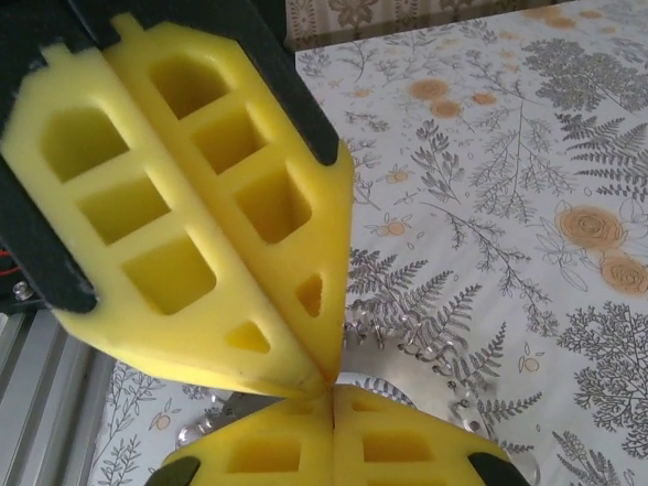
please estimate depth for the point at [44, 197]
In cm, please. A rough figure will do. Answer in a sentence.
From the lens, the point at [44, 197] is about 6 cm away.
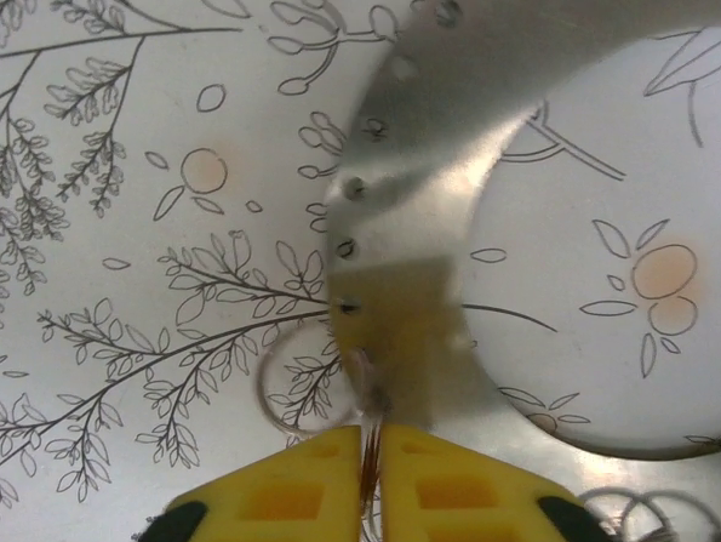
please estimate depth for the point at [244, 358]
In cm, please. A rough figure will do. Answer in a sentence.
From the lens, the point at [244, 358] is about 10 cm away.
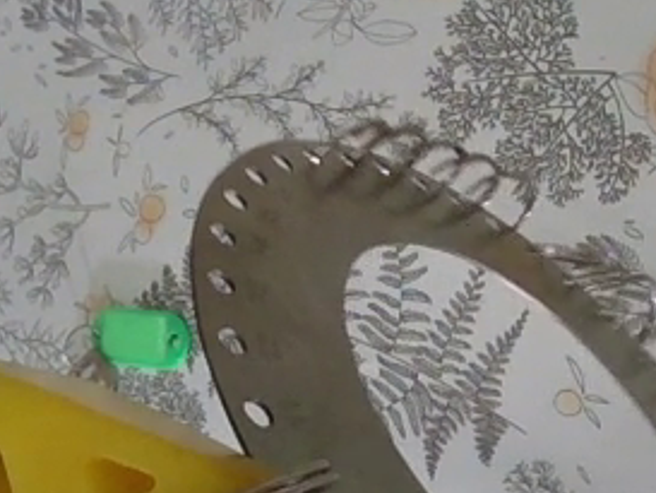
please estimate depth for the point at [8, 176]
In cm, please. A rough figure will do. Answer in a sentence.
From the lens, the point at [8, 176] is about 42 cm away.
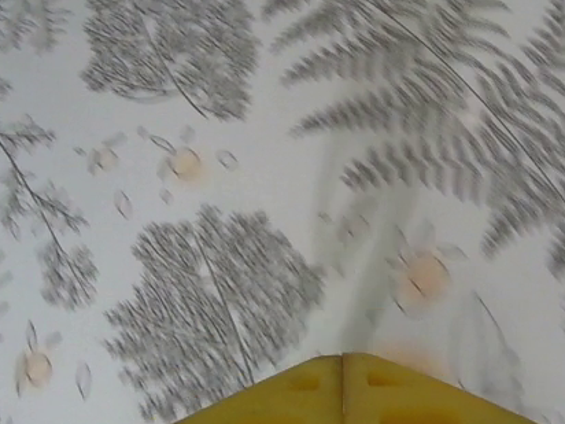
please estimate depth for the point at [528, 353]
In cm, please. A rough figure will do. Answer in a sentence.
From the lens, the point at [528, 353] is about 14 cm away.
